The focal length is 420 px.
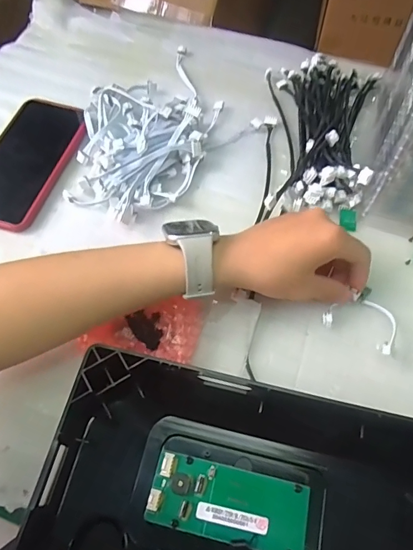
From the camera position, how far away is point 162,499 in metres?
0.293

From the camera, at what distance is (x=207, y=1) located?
3.868ft

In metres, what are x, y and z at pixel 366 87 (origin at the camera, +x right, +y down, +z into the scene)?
(0.193, -0.225, 0.504)

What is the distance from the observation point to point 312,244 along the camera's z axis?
314 millimetres

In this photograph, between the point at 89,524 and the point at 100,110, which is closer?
the point at 89,524

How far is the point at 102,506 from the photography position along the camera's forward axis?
0.960 ft

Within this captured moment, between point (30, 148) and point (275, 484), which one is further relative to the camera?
point (30, 148)

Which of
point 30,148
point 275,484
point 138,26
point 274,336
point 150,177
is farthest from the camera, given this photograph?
point 138,26

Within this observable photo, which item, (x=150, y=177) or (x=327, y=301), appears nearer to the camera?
(x=327, y=301)

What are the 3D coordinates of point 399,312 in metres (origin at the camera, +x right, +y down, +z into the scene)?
(0.171, 0.033, 0.371)

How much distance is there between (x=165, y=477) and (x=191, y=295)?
131 millimetres

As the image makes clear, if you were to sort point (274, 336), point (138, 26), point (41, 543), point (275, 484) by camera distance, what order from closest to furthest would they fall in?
point (41, 543), point (275, 484), point (274, 336), point (138, 26)

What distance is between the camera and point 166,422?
32.8cm

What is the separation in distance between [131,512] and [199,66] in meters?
0.492

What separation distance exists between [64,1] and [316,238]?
19.75 inches

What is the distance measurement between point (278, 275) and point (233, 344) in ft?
0.253

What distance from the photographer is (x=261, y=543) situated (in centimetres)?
28.3

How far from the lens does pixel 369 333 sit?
36.0cm

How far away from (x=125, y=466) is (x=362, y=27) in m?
1.374

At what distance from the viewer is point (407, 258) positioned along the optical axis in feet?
1.312

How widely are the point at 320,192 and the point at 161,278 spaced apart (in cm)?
19.3

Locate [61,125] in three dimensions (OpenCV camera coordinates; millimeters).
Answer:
(-166, -171, 479)

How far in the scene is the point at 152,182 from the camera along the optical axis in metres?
0.423
